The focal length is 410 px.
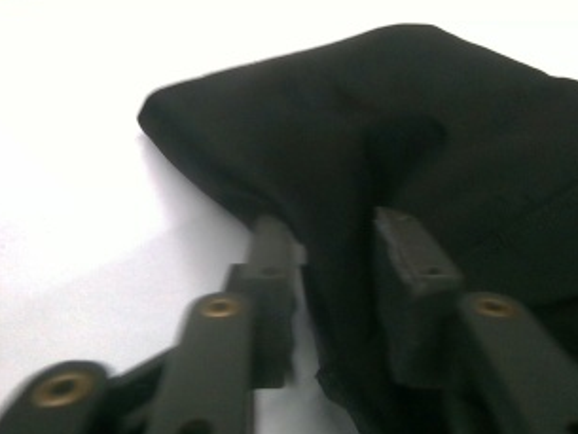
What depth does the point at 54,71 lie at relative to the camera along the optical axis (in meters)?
0.17

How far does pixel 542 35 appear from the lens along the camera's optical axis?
22.2cm

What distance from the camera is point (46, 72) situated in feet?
0.54

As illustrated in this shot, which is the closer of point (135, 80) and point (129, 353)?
point (129, 353)

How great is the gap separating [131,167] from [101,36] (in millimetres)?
73

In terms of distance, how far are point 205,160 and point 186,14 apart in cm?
10.2

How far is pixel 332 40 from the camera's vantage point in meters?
0.20

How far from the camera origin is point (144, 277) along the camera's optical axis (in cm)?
12.8

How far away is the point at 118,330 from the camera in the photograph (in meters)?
0.12

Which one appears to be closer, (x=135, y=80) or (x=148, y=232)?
(x=148, y=232)

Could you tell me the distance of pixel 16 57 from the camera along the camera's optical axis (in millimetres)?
168

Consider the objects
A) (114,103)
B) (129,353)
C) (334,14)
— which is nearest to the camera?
(129,353)

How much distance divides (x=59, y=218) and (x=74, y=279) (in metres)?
0.02

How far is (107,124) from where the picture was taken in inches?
6.14

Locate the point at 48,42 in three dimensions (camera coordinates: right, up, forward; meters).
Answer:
(-0.102, 0.074, 0.174)

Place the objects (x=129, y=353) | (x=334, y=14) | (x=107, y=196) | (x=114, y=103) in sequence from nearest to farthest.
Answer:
(x=129, y=353) → (x=107, y=196) → (x=114, y=103) → (x=334, y=14)

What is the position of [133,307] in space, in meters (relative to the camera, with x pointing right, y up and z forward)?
(-0.046, -0.027, 0.123)

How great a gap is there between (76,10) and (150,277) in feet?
0.45

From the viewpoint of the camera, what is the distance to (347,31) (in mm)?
203

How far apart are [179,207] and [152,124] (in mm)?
32

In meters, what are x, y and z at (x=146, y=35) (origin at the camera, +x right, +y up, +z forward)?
(-0.063, 0.081, 0.184)

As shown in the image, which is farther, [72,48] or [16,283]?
[72,48]

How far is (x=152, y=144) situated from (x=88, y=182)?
26 mm
